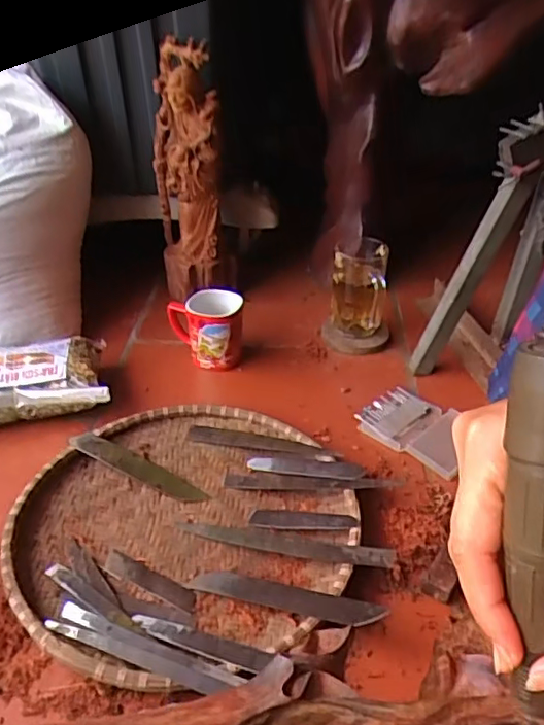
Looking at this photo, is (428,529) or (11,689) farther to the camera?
(428,529)

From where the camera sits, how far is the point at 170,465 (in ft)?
2.26

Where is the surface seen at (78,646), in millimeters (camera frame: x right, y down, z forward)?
(-160, 235, 493)

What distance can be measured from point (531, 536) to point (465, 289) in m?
0.60

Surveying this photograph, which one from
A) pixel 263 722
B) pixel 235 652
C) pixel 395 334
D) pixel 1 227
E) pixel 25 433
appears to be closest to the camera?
pixel 263 722

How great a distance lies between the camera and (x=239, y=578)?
0.56 metres

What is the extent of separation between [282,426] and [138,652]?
31.0cm

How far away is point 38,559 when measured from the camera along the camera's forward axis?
57.8cm

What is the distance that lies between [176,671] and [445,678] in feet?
0.76

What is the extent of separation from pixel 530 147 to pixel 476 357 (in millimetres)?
303

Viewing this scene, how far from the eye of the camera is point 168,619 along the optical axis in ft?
1.74

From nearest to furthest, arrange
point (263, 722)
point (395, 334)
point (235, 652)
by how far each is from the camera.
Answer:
point (263, 722) < point (235, 652) < point (395, 334)

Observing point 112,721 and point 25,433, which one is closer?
point 112,721

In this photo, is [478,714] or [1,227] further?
[1,227]

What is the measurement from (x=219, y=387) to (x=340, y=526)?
0.30 meters

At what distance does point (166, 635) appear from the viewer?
1.651 ft

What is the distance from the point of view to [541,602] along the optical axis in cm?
21.0

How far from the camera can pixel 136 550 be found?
593mm

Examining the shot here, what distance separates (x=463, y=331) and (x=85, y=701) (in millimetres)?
649

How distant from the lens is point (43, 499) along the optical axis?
636mm

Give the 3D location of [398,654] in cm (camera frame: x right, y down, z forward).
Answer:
(10.7, 24.7, 50.6)

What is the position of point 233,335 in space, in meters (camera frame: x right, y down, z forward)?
(-0.052, -0.037, 0.821)

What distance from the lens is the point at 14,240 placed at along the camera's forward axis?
0.84m
